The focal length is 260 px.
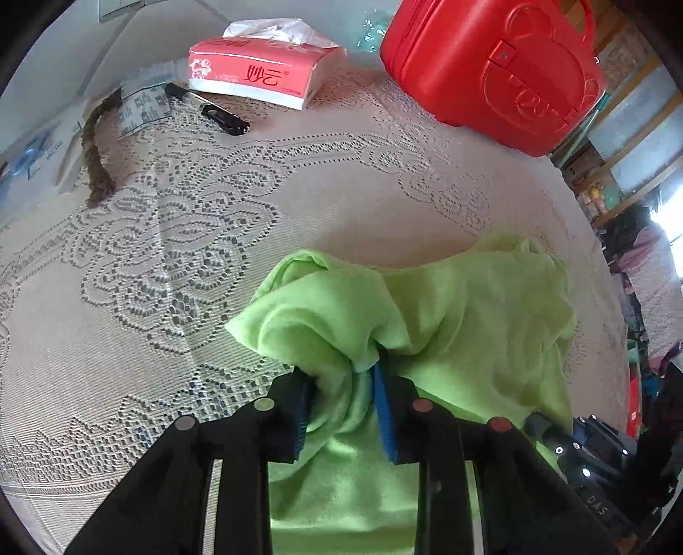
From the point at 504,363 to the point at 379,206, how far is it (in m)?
0.131

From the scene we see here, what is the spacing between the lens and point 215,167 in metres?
0.148

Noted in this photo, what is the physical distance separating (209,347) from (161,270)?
0.167ft

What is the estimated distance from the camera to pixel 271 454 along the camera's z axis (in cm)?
6.1

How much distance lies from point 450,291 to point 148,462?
13.7cm

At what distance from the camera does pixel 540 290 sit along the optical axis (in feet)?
0.488

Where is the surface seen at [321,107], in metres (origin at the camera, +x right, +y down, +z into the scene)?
(-0.017, -0.165, 0.199)

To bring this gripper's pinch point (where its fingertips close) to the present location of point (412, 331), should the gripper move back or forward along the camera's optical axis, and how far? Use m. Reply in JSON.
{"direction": "back", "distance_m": 0.020}

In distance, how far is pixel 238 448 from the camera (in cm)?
5.6

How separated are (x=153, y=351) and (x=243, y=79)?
209 millimetres

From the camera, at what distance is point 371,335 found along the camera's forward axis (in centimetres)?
9.8

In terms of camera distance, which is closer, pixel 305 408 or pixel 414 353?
pixel 305 408

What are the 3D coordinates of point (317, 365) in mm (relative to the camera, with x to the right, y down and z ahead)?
(-8, 28, 92)

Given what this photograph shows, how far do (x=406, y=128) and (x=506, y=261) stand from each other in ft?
0.561

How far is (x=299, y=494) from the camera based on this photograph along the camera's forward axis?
91mm

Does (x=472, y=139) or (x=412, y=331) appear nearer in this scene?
(x=412, y=331)

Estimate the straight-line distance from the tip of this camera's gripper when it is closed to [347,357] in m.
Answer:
0.035

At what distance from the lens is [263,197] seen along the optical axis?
15.1 centimetres

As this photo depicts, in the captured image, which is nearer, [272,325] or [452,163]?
[272,325]

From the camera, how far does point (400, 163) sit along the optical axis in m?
0.198

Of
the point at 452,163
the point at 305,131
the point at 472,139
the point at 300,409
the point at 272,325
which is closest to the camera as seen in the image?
the point at 300,409

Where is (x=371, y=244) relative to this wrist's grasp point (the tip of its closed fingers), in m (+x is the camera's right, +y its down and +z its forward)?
(0.019, -0.062, 0.031)

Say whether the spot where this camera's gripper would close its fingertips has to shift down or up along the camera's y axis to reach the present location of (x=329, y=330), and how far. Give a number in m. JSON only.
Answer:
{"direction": "up", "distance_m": 0.020}

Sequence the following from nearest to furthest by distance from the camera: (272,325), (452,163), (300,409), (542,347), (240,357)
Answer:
1. (300,409)
2. (272,325)
3. (240,357)
4. (542,347)
5. (452,163)

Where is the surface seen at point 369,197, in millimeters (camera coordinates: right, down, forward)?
(20, -63, 174)

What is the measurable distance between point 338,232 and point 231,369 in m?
0.099

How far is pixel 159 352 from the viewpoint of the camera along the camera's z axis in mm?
105
